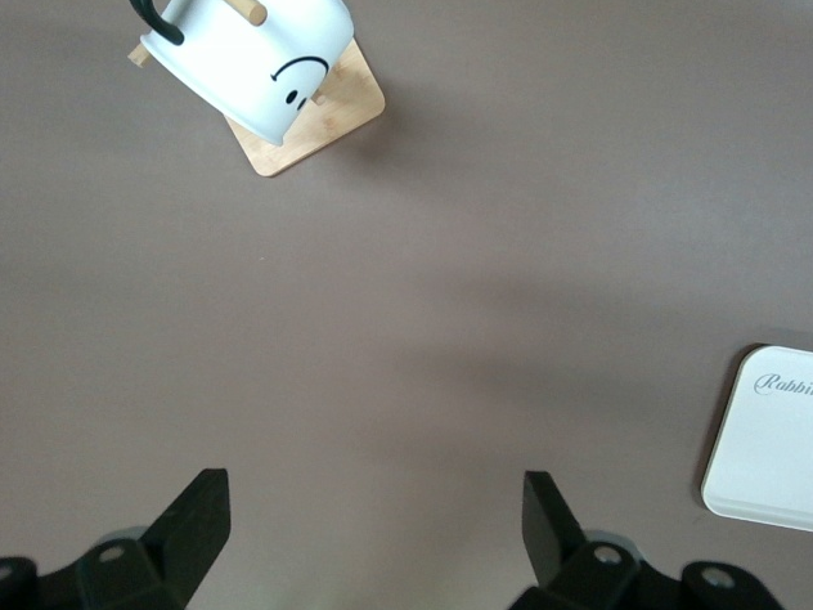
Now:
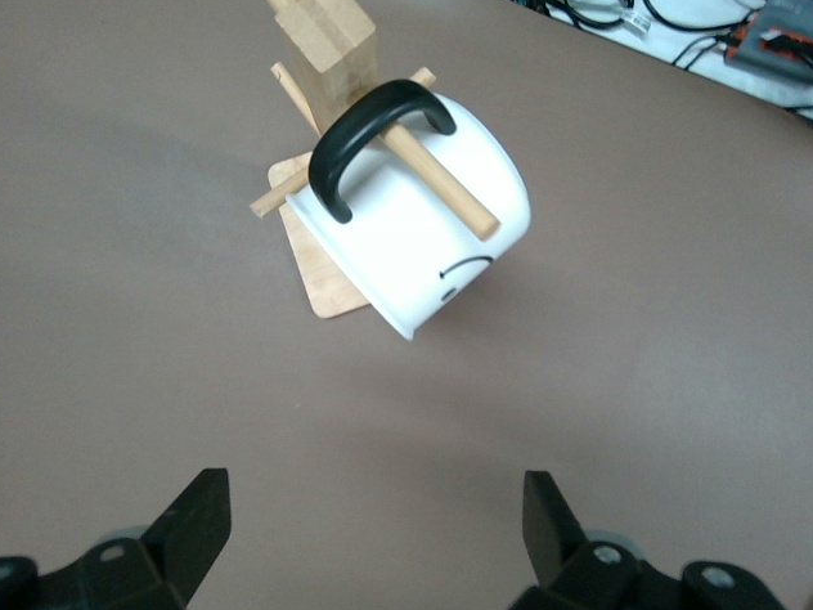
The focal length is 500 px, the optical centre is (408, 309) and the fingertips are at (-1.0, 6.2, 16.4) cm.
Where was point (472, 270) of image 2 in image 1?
[304, 72]
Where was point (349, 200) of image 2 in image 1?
[179, 24]
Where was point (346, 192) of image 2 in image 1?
[176, 18]
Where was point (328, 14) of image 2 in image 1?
out of view
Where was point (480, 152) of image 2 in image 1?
out of view
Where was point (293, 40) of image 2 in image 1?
out of view
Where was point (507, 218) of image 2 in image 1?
[314, 17]
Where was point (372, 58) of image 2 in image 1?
out of view
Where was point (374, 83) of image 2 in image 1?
out of view
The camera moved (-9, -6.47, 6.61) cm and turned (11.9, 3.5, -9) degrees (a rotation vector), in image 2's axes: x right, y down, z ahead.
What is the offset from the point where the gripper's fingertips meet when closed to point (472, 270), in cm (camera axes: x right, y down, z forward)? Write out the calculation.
Match in image 1: (304, 72)
Lens distortion: small
Without the rotation = (304, 72) rotated by (-11.9, -3.5, 9) degrees = (309, 173)
Parallax in x = 309 − 472 = -163 px
Pixels from centre = 309 − 408 = -99 px
Depth = (focal length × move right − pixels from centre × move ahead) / parallax = (500 × (-9) − (-99) × 6.61) / (-163) = (-4500 − (-654.39)) / (-163) = -3845.61 / (-163) = 23.6 cm
Right of the camera = (x − centre x) × depth / focal length = (472 − 408) × 23.6 / 500 = 3.0 cm
Down from the camera = (y − centre y) × depth / focal length = (270 − 309) × 23.6 / 500 = -1.8 cm
From the fingertips = (right, down, depth) − fingertips = (3.0, -1.8, 23.6) − (-1.0, 6.2, 16.4) = (4.0, -8.0, 7.2) cm
Would closing now pinch that exact spot? no
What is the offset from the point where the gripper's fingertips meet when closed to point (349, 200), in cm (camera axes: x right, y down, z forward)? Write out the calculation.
Match in image 1: (179, 24)
Lens distortion: small
Without the rotation = (179, 24) rotated by (-11.9, -3.5, 9) degrees = (202, 112)
Parallax in x = 202 − 349 = -147 px
Pixels from centre = 202 − 408 = -206 px
Depth = (focal length × move right − pixels from centre × move ahead) / parallax = (500 × (-9) − (-206) × 6.61) / (-147) = (-4500 − (-1361.66)) / (-147) = -3138.34 / (-147) = 21.3 cm
Right of the camera = (x − centre x) × depth / focal length = (349 − 408) × 21.3 / 500 = -2.5 cm
Down from the camera = (y − centre y) × depth / focal length = (200 − 309) × 21.3 / 500 = -4.6 cm
From the fingertips = (right, down, depth) − fingertips = (-2.5, -4.6, 21.3) − (-1.0, 6.2, 16.4) = (-1.5, -10.8, 4.9) cm
Would closing now pinch that exact spot? no
